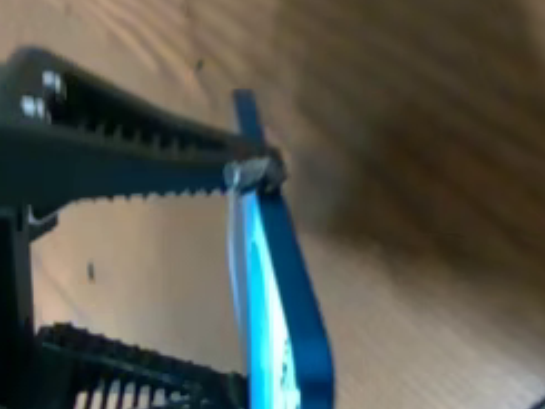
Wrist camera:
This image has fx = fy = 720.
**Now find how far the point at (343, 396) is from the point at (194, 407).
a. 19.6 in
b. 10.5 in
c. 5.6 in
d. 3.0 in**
d

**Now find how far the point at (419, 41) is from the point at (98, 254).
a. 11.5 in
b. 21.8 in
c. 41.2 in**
a

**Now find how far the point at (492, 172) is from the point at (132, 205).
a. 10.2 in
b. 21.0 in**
a

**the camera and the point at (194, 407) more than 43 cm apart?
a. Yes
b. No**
b

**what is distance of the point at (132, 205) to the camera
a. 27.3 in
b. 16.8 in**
b

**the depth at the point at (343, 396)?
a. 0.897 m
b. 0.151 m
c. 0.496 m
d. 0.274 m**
d

